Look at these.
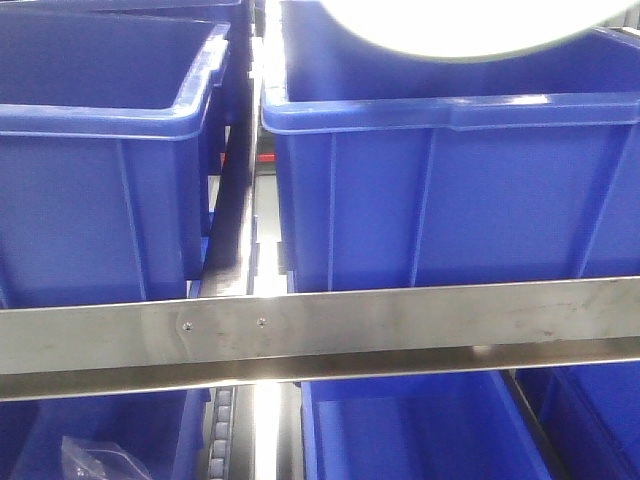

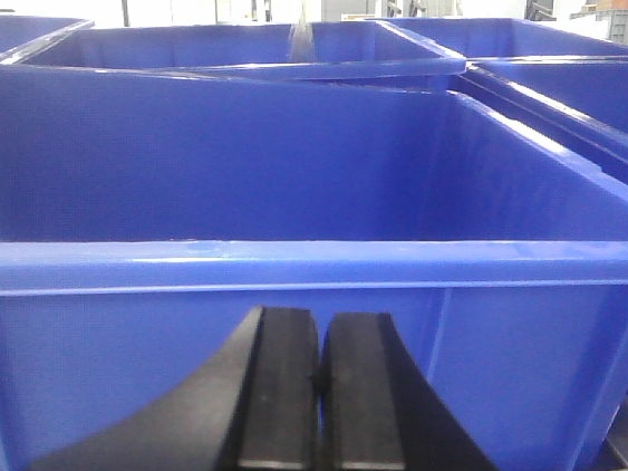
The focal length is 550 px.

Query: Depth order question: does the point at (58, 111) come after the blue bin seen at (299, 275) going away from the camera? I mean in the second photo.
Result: Yep.
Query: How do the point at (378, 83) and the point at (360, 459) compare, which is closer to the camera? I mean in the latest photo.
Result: The point at (360, 459).
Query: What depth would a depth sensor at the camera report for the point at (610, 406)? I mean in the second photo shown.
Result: 12.6 inches.
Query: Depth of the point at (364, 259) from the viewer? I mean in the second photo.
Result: 9.1 inches.
